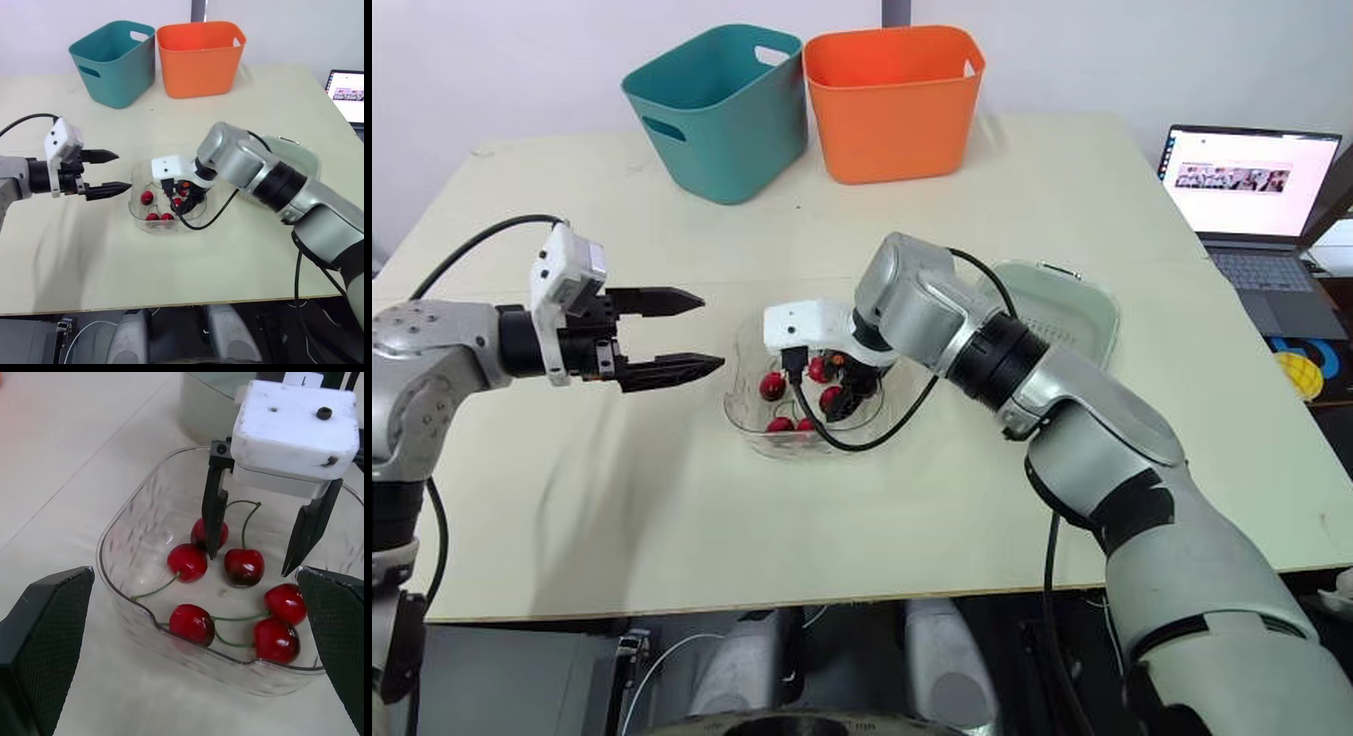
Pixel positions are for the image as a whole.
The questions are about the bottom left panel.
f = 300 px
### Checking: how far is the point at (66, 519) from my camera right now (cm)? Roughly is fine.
29cm

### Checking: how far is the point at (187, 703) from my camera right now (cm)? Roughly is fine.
19cm

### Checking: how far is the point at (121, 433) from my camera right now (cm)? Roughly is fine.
38cm

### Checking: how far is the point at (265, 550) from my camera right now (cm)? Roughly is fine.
27cm

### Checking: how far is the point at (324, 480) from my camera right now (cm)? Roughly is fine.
12cm

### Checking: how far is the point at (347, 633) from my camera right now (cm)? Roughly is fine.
8cm

